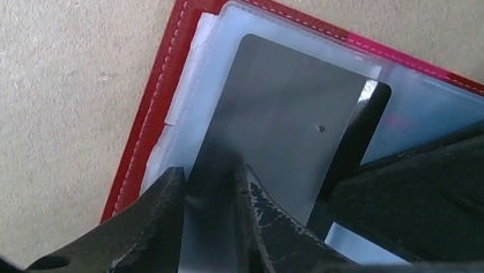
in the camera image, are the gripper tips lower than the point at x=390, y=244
No
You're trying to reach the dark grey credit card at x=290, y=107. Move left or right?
Right
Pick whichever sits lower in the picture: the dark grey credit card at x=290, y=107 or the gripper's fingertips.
The gripper's fingertips
